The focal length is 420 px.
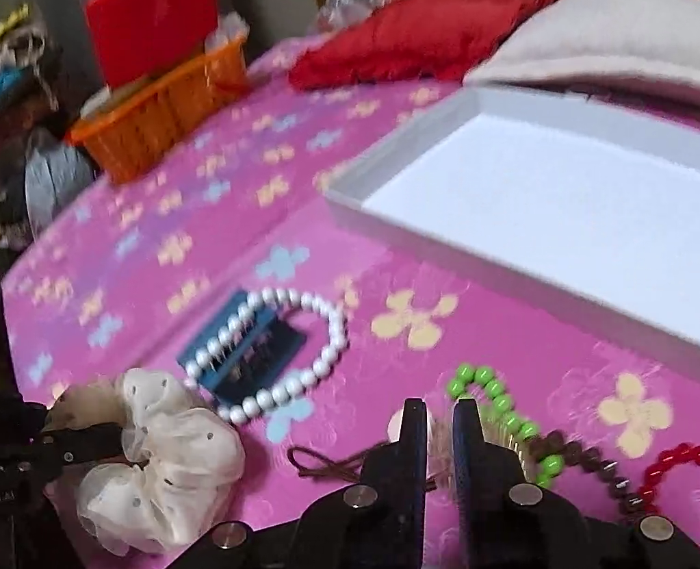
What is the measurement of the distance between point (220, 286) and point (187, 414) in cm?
13.2

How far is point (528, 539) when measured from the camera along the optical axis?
0.195 feet

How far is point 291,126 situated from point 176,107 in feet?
0.691

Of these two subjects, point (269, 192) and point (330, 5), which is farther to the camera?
point (330, 5)

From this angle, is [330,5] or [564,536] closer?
[564,536]

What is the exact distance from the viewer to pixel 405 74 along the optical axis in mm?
511

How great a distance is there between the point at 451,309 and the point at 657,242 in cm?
14.3

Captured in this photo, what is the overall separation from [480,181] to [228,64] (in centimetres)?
48.0

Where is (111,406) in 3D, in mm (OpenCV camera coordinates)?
(-130, 61, 193)

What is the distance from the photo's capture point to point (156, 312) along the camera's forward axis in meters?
0.324

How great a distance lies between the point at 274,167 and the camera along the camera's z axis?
43.4 centimetres

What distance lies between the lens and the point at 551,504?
63 mm

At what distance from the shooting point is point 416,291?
25.0 cm

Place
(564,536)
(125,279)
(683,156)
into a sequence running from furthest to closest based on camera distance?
(125,279), (683,156), (564,536)

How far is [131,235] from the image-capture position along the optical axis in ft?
1.464

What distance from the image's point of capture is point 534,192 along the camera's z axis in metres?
0.282

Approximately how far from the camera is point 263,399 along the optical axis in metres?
0.222

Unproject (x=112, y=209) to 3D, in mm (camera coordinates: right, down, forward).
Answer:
(-348, -110, 536)

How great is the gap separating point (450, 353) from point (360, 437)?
0.064 meters

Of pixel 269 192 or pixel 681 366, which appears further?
pixel 269 192

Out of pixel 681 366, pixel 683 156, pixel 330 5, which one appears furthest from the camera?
pixel 330 5

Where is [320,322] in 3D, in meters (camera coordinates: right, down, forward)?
(-0.018, 0.023, 0.257)

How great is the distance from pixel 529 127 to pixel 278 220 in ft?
0.798
